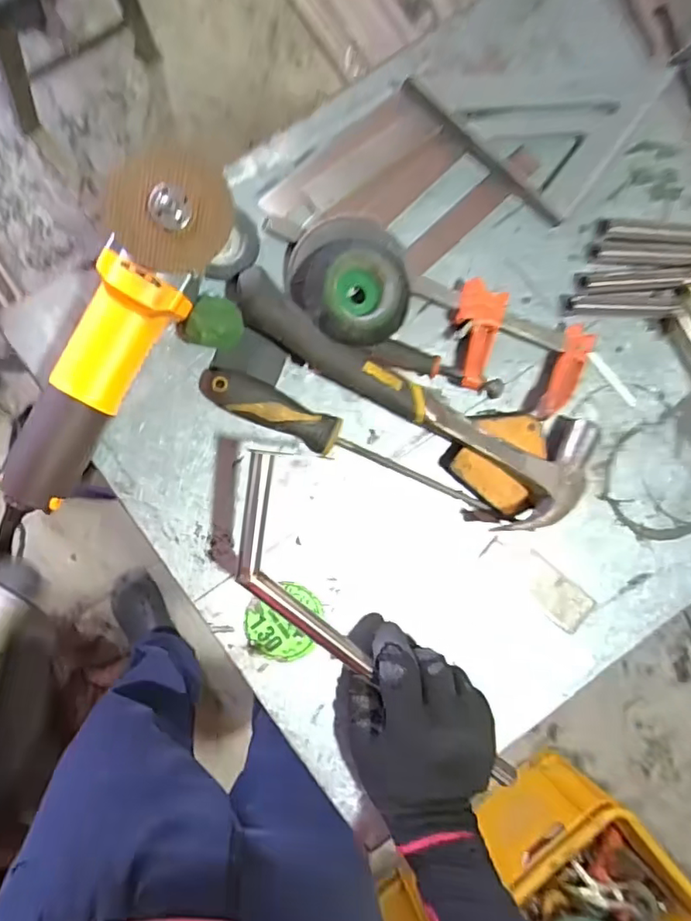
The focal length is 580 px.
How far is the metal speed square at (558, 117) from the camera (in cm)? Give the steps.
Edges: (410, 80), (671, 80)
Physical size across the view ≈ 22.4 cm
Size in the image = 671 - 410 = 261 px
Depth = focal length × physical size / size in the image = 580 × 22.4 / 261 = 49.8 cm
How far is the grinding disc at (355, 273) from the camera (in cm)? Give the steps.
Edges: (349, 216), (349, 345)
Physical size across the view ≈ 10.5 cm
Size in the image = 345 - 216 = 129 px
Depth = focal length × physical size / size in the image = 580 × 10.5 / 129 = 47.2 cm
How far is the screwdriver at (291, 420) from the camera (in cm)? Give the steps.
Edges: (199, 379), (485, 509)
Physical size across the view ≈ 26.2 cm
Size in the image = √((485 - 199)² + (509 - 379)²) = 314 px
Depth = focal length × physical size / size in the image = 580 × 26.2 / 314 = 48.4 cm
